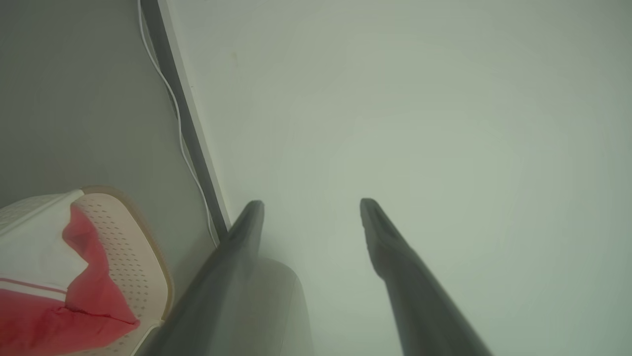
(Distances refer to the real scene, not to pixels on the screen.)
Prompt: Please compute the straight-line distance between pixel 486,301 and pixel 271,216.
Response: Looks like 83.9 cm.

Prompt: Please compute the straight-line distance between pixel 531,91 and pixel 339,319.
Response: Looks like 106.2 cm.

Prompt: Please compute the straight-line distance between pixel 561,254 and pixel 323,248.
Response: Looks like 75.4 cm.

Prompt: Under 40 cm from the camera, pixel 323,248? Answer yes or no.
Response: no

